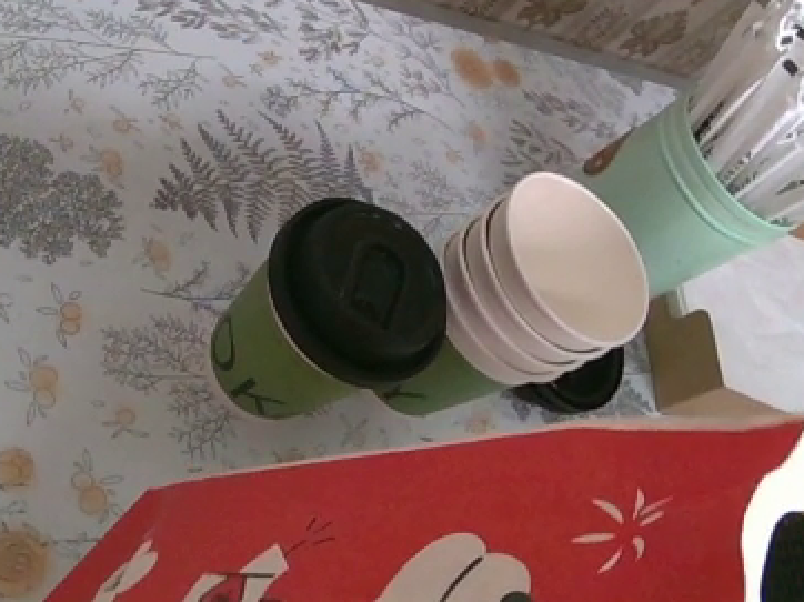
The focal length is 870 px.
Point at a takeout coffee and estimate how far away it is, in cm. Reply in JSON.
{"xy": [329, 312], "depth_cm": 35.4}
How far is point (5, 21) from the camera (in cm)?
48.7
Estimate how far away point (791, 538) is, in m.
0.089
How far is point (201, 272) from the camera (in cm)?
47.8
